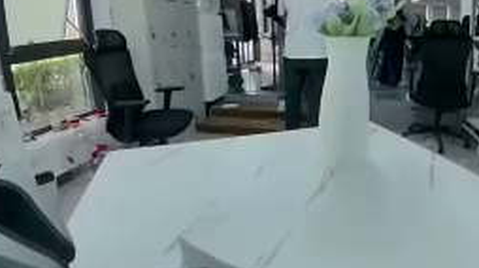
In reality, the vase is three inches wide.
Measured from the camera, the vase is nineteen inches away.
